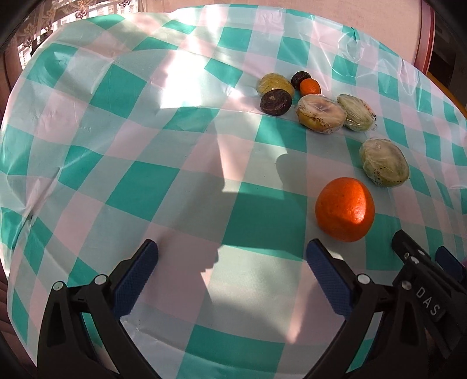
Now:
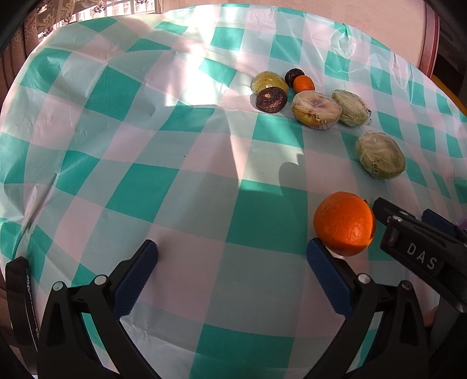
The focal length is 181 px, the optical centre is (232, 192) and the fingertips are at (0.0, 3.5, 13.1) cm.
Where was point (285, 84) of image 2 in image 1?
[291, 86]
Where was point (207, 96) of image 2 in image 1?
[212, 96]
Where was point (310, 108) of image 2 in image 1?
[315, 112]
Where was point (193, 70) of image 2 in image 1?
[199, 69]
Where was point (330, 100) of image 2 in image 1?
[335, 104]
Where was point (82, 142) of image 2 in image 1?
[86, 138]
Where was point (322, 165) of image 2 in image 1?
[324, 169]
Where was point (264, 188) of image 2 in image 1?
[263, 191]
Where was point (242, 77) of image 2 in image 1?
[248, 78]
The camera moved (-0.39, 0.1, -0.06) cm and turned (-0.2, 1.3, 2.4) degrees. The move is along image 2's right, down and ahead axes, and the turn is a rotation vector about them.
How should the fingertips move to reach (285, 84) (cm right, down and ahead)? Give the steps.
Same point in image 1: (291, 86)
Lens distortion: too large to triangulate
Depth by eye ≈ 24.5 cm
Right of the camera ≈ 8.6 cm
Down from the camera ≈ -17.5 cm
From the fingertips = (right, down, depth) − fingertips = (8.6, -17.5, 24.5) − (0.0, 3.5, 13.1) = (8.6, -21.0, 11.4) cm
Between the fingers? no
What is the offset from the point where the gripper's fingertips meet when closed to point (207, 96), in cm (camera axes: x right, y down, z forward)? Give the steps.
Same point in image 1: (212, 96)
Lens distortion: too large to triangulate
Depth by eye ≈ 22.9 cm
Right of the camera ≈ -3.5 cm
Down from the camera ≈ -13.6 cm
From the fingertips = (right, down, depth) − fingertips = (-3.5, -13.6, 22.9) − (0.0, 3.5, 13.1) = (-3.5, -17.1, 9.8) cm
Between the fingers? no
